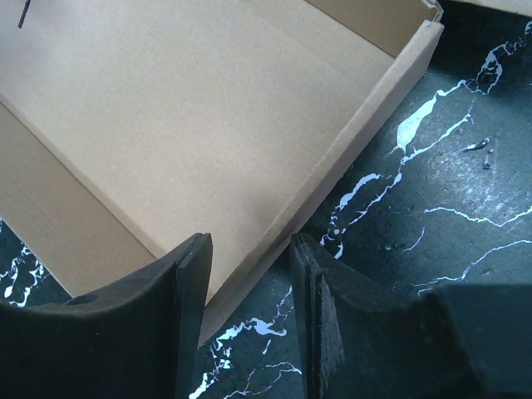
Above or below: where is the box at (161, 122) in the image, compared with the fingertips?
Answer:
above
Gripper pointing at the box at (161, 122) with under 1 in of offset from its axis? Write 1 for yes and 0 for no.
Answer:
0
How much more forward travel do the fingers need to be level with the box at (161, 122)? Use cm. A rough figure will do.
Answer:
9
